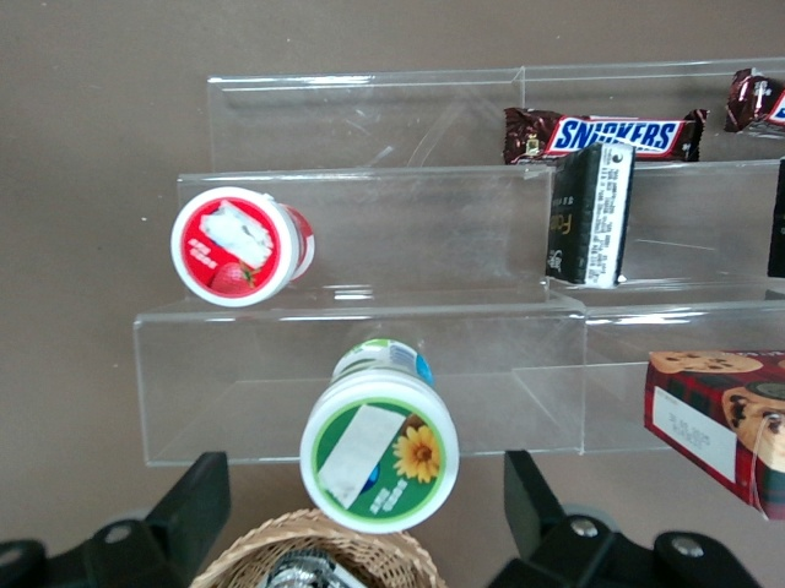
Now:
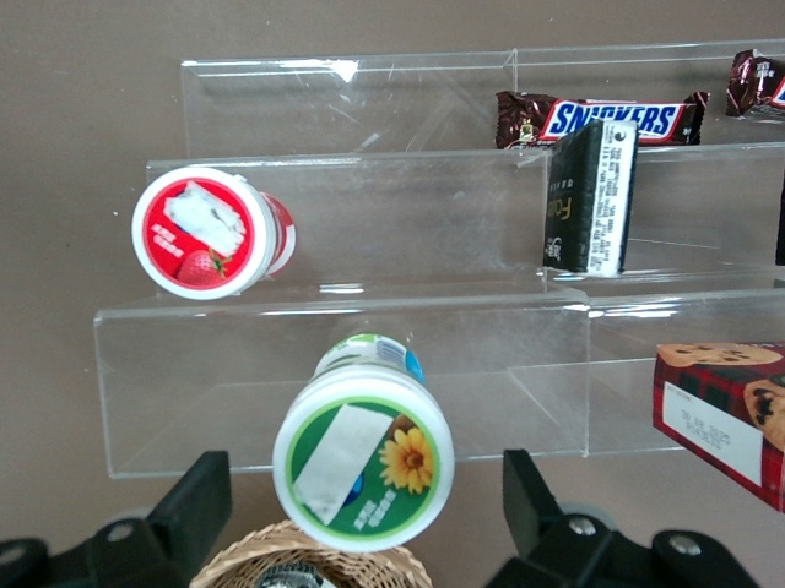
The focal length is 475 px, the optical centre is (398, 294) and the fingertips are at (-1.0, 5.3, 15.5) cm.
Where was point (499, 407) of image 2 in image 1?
[502, 406]
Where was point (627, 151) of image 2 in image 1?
[624, 172]
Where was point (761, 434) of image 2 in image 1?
[735, 436]
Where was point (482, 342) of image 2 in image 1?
[487, 347]
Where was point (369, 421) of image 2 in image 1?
[385, 419]
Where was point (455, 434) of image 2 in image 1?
[460, 431]
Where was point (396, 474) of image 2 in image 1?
[408, 466]
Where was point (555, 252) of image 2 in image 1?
[556, 264]
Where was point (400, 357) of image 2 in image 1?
[411, 360]
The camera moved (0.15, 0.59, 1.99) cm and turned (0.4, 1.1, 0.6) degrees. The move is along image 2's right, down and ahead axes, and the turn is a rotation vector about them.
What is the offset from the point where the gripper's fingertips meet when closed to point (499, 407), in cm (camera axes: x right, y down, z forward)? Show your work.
Same point in image 1: (502, 406)
Lens distortion: small
With the camera's turn undone = (502, 406) rotated by (-0.4, -1.1, -0.6) degrees = (494, 408)
Shift in x = 494 - 499 = -5 px, too small to triangulate
Depth by eye ≈ 22.8 cm
Right of the camera = (x - centre x) · depth / focal length = (499 - 398) · 22.8 / 475 = 4.8 cm
Down from the camera = (y - centre y) · depth / focal length = (407 - 294) · 22.8 / 475 = 5.4 cm
Offset = (right, down, depth) - fingertips = (4.8, 5.4, 22.8) - (-1.0, 5.3, 15.5) = (5.8, 0.1, 7.3) cm
Between the fingers? no
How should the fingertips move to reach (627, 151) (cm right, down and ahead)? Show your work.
Same point in image 1: (624, 172)
Lens distortion: small
With the camera's turn undone = (624, 172) rotated by (-0.4, -1.1, -0.6) degrees = (611, 174)
Shift in y = 174 - 151 = 23 px
Pixels from centre = 174 - 294 = -120 px
Depth = (focal length · move down - pixels from centre · move ahead) / shift = (475 · 0.59 - (-120) · 1.99) / 23 = (280.25 - (-238.8)) / 23 = 519.05 / 23 = 22.6 cm
Right of the camera = (x - centre x) · depth / focal length = (627 - 398) · 22.6 / 475 = 10.9 cm
Down from the camera = (y - centre y) · depth / focal length = (151 - 294) · 22.6 / 475 = -6.8 cm
Offset = (right, down, depth) - fingertips = (10.9, -6.8, 22.6) - (-1.0, 5.3, 15.5) = (11.9, -12.1, 7.1) cm
Between the fingers? no
